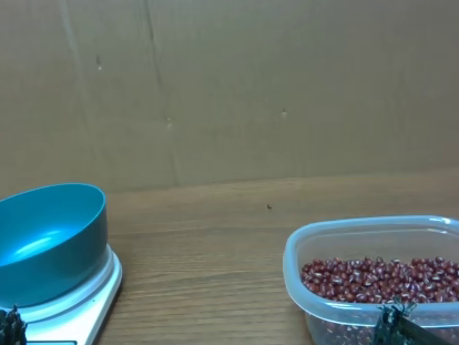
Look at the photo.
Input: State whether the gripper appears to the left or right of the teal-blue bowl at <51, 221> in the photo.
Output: Right.
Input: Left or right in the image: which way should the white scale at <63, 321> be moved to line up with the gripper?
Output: Right.
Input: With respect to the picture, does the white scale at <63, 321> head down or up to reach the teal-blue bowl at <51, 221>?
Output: Up.
